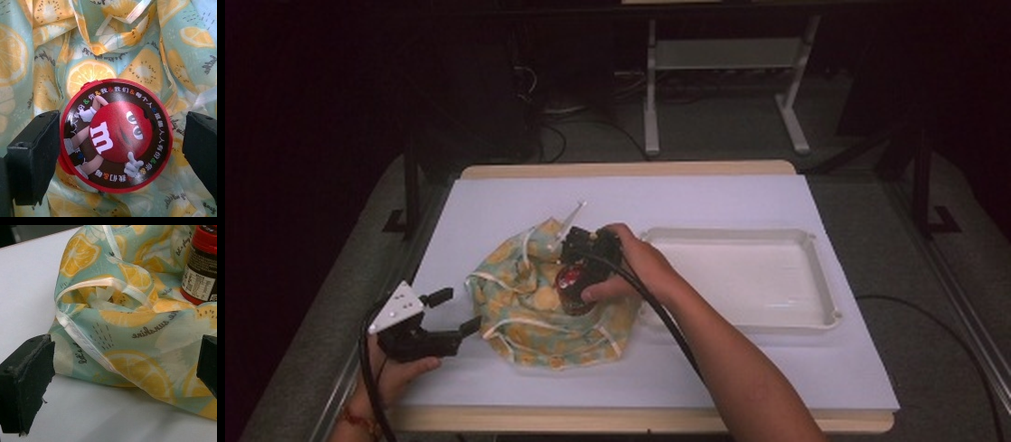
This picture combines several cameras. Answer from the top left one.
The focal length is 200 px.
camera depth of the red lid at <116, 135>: 106 mm
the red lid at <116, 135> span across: 57 mm
